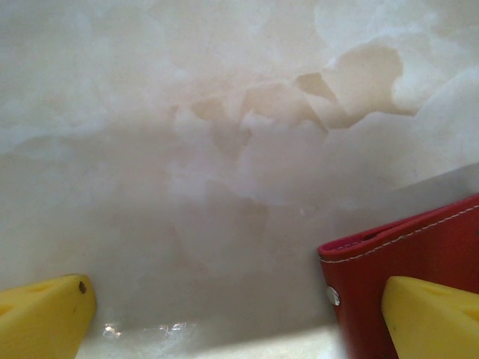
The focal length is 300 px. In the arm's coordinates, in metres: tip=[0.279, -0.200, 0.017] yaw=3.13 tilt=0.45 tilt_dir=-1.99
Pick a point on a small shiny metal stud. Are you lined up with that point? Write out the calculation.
Small shiny metal stud: at (331, 295)
Spot straight below the gripper: (233, 281)
Offset right in the image ≈ 0.033 m
Offset up in the image ≈ -0.005 m
Image right, in the arm's axes = (cos(yaw), sin(yaw)) = (cos(3.13), sin(3.13)) = (-1.000, 0.012)
Image up, in the arm's axes = (-sin(yaw), cos(yaw)) = (-0.012, -1.000)
Move = offset right · image right + offset up · image up = 0.033 · (-1.000, 0.012) + (-0.005) · (-0.012, -1.000) = (-0.033, 0.005) m
Target = tip + move = (0.279, -0.200) + (-0.033, 0.005) = (0.246, -0.195) m
Distance to move = √((-0.033)² + 0.005²) = 0.033 m
Lined up (within 0.02 m)? 0.033 ≥ 0.02, so no
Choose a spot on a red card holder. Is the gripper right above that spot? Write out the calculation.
Red card holder: at (431, 246)
Spot straight below the gripper: (233, 281)
Offset right in the image ≈ 0.064 m
Offset up in the image ≈ 0.013 m
Image right, in the arm's axes = (cos(yaw), sin(yaw)) = (cos(3.13), sin(3.13)) = (-1.000, 0.012)
Image up, in the arm's axes = (-sin(yaw), cos(yaw)) = (-0.012, -1.000)
Move = offset right · image right + offset up · image up = 0.064 · (-1.000, 0.012) + 0.013 · (-0.012, -1.000) = (-0.064, -0.012) m
Target = tip + move = (0.279, -0.200) + (-0.064, -0.012) = (0.215, -0.212) m
Distance to move = √((-0.064)² + (-0.012)²) = 0.065 m
Lined up (within 0.02 m)? 0.065 ≥ 0.02, so no
